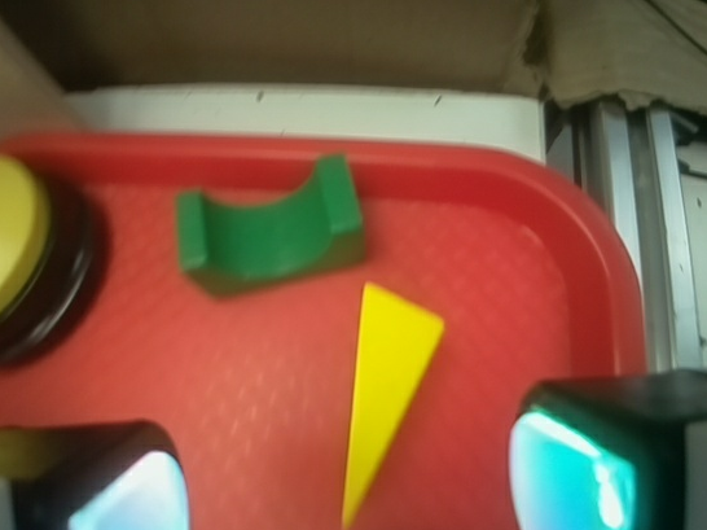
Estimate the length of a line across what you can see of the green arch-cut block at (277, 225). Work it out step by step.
Physical span ≈ 6.1 cm
Endpoints: (178, 251), (359, 205)
Apparent span = sqrt((359 - 178)^2 + (251 - 205)^2) = 187 px
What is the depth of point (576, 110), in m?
0.18
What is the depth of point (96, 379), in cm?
15.9
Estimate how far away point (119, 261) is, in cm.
17.6
